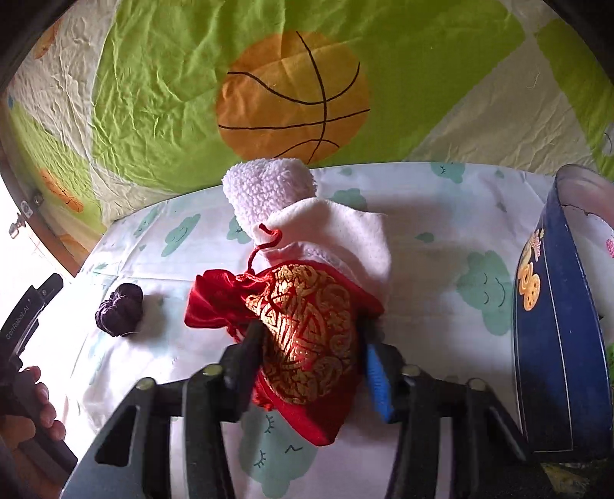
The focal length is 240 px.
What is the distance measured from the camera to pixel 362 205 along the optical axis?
0.662 feet

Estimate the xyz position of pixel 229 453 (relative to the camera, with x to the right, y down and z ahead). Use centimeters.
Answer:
(-4.4, 10.4, 9.3)

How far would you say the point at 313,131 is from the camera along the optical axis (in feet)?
0.672

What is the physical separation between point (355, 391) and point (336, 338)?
1.18 inches

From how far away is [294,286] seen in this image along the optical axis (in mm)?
101

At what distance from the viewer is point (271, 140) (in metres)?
0.214

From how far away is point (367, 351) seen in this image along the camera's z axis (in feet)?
0.302

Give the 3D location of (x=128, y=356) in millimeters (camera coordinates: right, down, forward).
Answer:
(-158, 80, 149)

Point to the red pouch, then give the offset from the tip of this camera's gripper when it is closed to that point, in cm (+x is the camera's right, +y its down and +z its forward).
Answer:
(303, 330), offset (-0.3, -1.0, -3.8)

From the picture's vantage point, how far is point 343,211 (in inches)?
4.89

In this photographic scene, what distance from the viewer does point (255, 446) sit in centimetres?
9.4

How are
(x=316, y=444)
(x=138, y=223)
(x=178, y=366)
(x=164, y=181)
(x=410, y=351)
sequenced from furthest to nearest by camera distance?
(x=138, y=223)
(x=164, y=181)
(x=178, y=366)
(x=410, y=351)
(x=316, y=444)

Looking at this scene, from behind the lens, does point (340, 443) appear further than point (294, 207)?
No

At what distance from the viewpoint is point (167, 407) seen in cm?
6.1

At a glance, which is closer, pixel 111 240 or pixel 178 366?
pixel 178 366

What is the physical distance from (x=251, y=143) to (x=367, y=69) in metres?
0.136

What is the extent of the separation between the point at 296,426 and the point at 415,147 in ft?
0.865

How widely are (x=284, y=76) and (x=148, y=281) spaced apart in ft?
0.773
